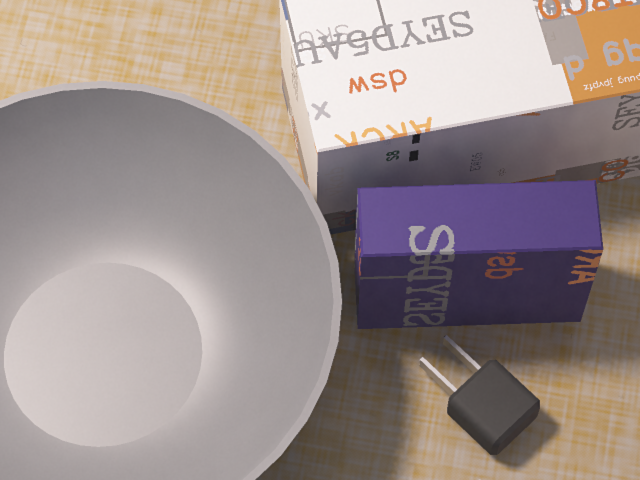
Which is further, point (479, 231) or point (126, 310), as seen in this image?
point (126, 310)

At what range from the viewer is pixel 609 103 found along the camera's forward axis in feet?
2.338

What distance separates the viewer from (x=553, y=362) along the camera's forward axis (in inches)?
29.18

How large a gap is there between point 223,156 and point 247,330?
0.066 metres

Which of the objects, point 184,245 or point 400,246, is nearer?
point 400,246

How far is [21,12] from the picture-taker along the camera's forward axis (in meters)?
0.807

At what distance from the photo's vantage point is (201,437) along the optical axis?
719mm

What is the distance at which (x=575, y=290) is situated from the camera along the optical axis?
0.720 metres

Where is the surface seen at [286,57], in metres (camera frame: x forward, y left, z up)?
(0.747, 0.013, 0.069)

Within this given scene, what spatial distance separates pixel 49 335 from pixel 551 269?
7.50 inches

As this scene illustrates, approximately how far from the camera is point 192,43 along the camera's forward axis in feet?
2.626

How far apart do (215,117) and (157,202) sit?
47 millimetres

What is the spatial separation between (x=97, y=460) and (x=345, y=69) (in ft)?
0.555

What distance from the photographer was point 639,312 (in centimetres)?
75.0

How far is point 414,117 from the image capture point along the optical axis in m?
0.704

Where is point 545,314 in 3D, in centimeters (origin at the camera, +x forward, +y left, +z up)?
(74.0, -8.5, -2.8)
